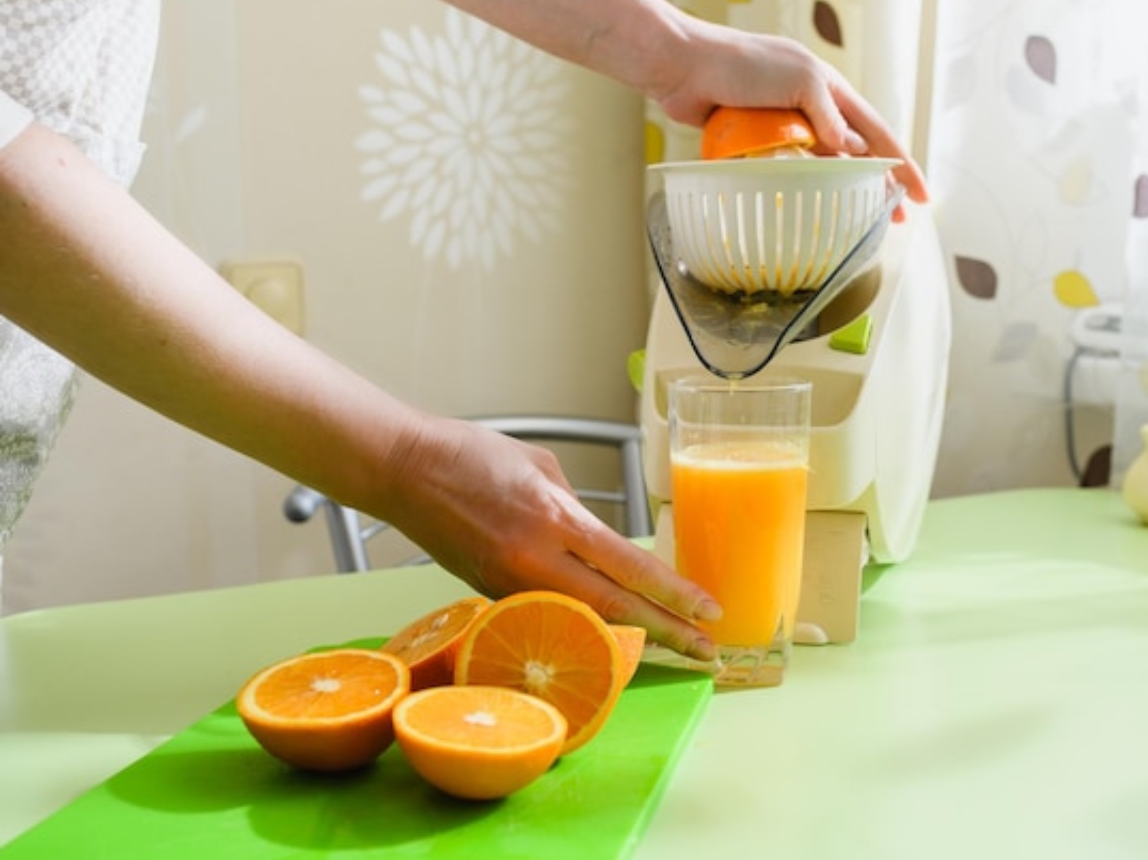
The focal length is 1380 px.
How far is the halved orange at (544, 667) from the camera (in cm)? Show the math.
Opposite edges: (477, 617), (615, 705)
Real size ≈ 9.2 cm
Size in pixels = √((615 - 477)² + (705 - 617)²) = 164 px
Depth = focal length · real size / size in pixels = 1380 · 9.2 / 164 = 77.4 cm
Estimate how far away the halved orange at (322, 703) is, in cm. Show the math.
Opposite edges: (237, 695), (408, 695)
Real size ≈ 8.9 cm
Size in pixels = 408 - 237 = 171 px
Depth = focal length · real size / size in pixels = 1380 · 8.9 / 171 = 71.8 cm
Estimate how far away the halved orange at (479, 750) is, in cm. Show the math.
Opposite edges: (394, 736), (567, 736)
Real size ≈ 8.6 cm
Size in pixels = 567 - 394 = 173 px
Depth = focal length · real size / size in pixels = 1380 · 8.6 / 173 = 68.6 cm
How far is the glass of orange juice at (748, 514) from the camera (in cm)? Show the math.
Opposite edges: (740, 381), (740, 688)
Real size ≈ 20.5 cm
Size in pixels = 688 - 381 = 307 px
Depth = focal length · real size / size in pixels = 1380 · 20.5 / 307 = 92.1 cm
